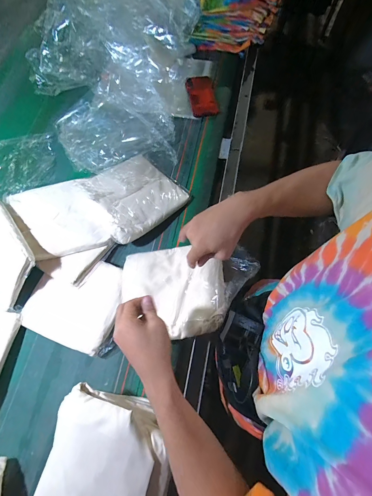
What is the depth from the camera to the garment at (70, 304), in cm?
56.8
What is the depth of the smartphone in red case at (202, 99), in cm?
78.8
